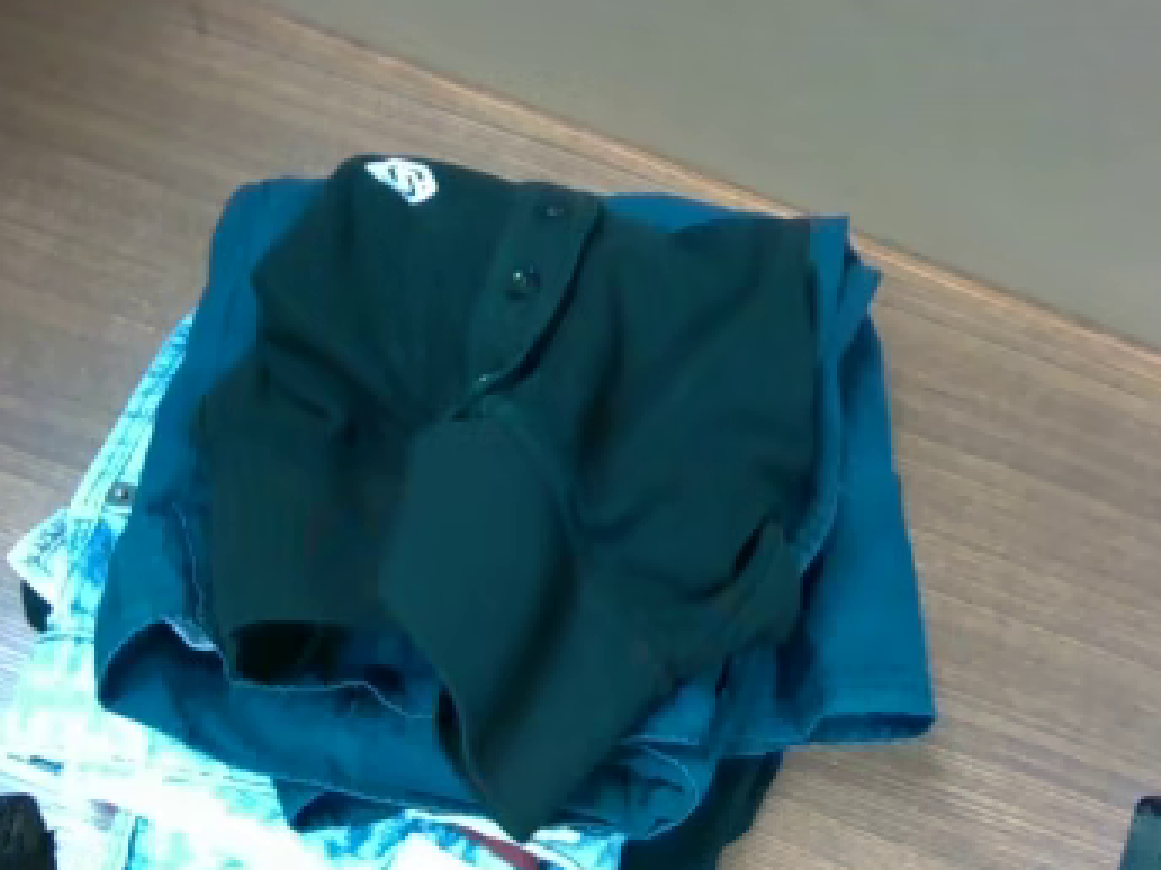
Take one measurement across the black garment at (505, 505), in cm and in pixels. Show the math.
Actual size ≈ 17.9 cm
Edges: (204, 458), (787, 550)
Apparent size = √((787 − 204)² + (550 − 458)²) = 590 px
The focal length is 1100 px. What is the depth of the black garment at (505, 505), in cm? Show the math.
Distance = focal length × actual size / apparent size = 1100 × 17.9 / 590 = 33.4 cm
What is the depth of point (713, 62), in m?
0.497
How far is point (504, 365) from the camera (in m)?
0.326
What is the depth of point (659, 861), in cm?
37.5
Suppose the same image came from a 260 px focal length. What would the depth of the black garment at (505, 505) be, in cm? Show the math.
Distance = focal length × actual size / apparent size = 260 × 17.9 / 590 = 7.9 cm
